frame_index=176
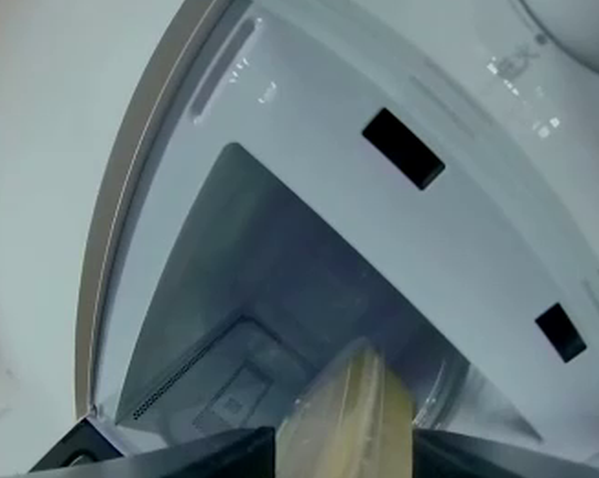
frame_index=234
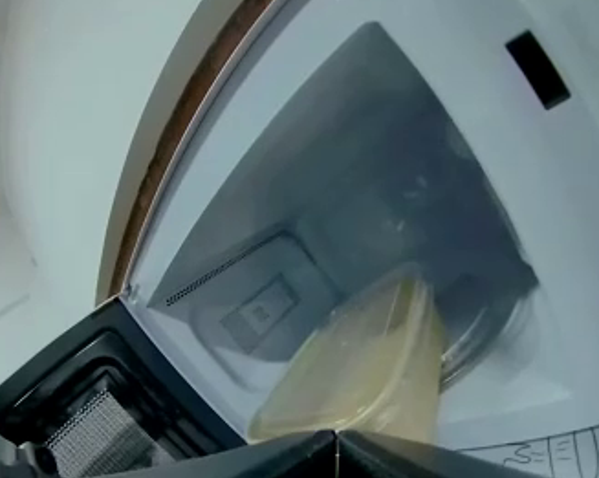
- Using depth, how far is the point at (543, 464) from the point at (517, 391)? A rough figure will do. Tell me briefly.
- It's about 0.05 m.
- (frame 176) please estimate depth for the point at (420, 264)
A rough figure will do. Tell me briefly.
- 0.08 m from the camera.
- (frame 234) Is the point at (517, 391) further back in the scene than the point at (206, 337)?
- no
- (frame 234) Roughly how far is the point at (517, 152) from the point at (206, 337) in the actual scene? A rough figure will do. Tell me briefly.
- Roughly 0.30 m in a straight line.
